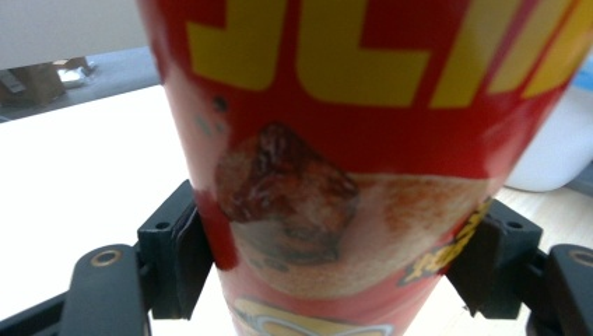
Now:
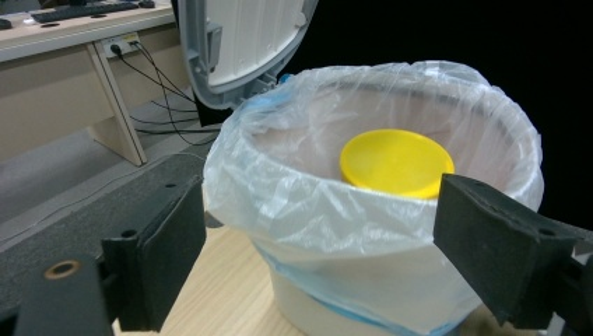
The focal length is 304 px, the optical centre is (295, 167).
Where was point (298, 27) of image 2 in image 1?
out of view
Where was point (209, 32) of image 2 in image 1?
out of view
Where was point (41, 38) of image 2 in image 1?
out of view
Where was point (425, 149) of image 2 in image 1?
out of view
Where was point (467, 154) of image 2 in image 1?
out of view
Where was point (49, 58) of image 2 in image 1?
out of view
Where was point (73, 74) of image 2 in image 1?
out of view
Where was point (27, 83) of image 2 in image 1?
out of view
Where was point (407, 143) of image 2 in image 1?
out of view
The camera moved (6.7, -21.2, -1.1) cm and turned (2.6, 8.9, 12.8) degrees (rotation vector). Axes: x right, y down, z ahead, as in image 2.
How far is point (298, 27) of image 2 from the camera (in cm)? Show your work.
In image 1: out of view, so can't triangulate
Estimated depth: about 30.7 cm
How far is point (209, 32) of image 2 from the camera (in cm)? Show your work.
In image 1: out of view, so can't triangulate
Estimated depth: about 17.3 cm
